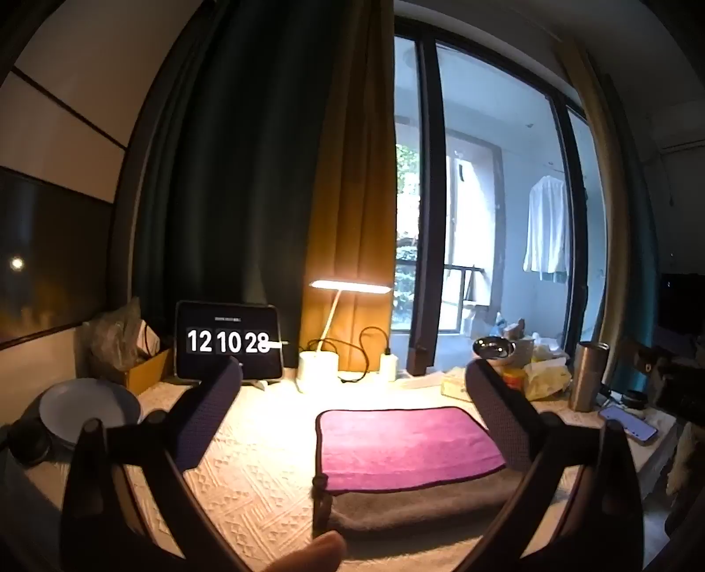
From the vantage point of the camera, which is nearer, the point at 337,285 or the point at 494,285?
the point at 337,285

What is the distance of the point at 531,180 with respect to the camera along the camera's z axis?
1.855m

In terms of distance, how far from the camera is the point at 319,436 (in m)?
0.387

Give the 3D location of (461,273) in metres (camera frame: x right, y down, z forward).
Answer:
(1.100, -0.112, 2.507)

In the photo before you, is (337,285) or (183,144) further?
(183,144)

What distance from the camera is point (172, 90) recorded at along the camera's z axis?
0.470 m

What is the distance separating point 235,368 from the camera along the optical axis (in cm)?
9.9

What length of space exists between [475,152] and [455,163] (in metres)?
0.259

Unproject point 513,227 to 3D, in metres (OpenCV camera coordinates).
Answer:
(1.512, -0.529, 2.131)

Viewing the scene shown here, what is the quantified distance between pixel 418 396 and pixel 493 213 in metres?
2.292

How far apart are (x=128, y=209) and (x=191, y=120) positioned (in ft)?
0.924

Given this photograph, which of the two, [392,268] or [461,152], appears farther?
[461,152]

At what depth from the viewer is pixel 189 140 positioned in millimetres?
525

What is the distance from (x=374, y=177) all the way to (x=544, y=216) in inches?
71.48

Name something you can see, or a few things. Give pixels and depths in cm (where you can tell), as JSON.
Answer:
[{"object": "towel", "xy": [410, 445], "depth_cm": 37.0}, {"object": "white bowl", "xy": [88, 409]}, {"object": "phone", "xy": [628, 423]}]

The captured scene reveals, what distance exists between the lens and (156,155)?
0.485 m

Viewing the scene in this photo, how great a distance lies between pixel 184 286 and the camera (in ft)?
1.914

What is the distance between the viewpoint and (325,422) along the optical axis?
0.434 metres
